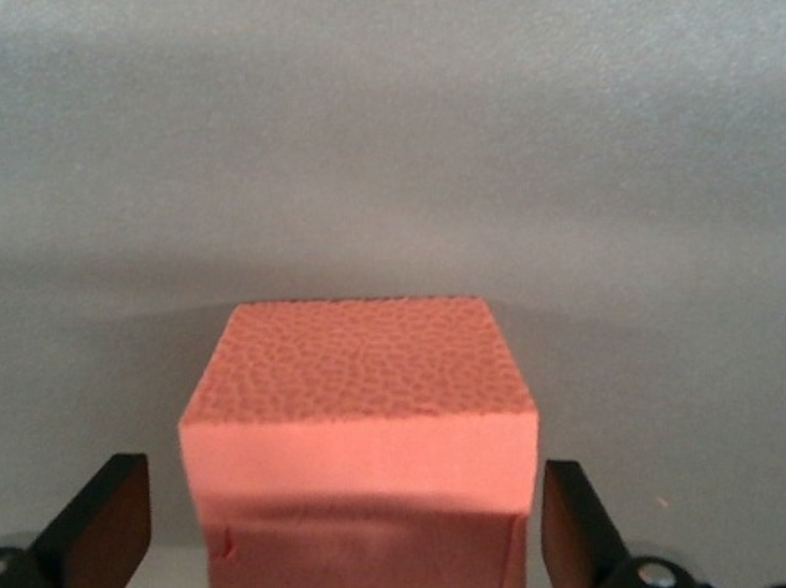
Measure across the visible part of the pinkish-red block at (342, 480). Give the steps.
Real size ≈ 5.5 cm
Endpoints: (189, 480), (533, 480)
Size in the image = 533 - 189 = 344 px
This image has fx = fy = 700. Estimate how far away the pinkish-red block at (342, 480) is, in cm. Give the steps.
Depth = focal length · real size / size in the image = 700 · 5.5 / 344 = 11.2 cm
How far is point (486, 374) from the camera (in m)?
0.12
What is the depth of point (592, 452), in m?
0.18
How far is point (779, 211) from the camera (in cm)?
16.3
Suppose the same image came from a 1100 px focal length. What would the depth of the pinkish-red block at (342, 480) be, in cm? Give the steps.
Depth = focal length · real size / size in the image = 1100 · 5.5 / 344 = 17.6 cm
